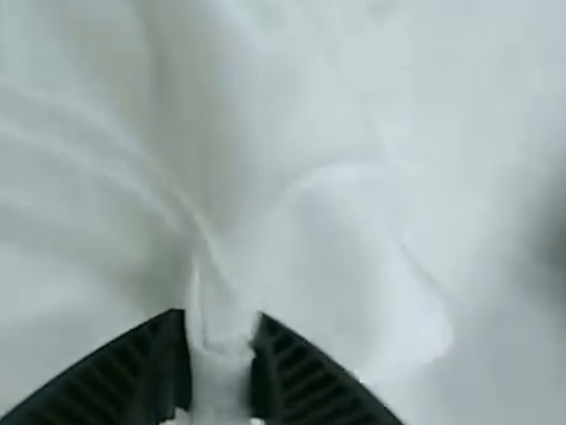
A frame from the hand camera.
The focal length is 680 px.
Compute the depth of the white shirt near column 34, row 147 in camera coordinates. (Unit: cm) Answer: The white shirt near column 34, row 147 sits about 13.4 cm away.
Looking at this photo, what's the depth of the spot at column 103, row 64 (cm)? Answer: Roughly 13.0 cm.
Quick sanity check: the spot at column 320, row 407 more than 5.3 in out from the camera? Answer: No.
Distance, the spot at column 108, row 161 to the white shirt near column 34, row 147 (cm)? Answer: roughly 1.5 cm
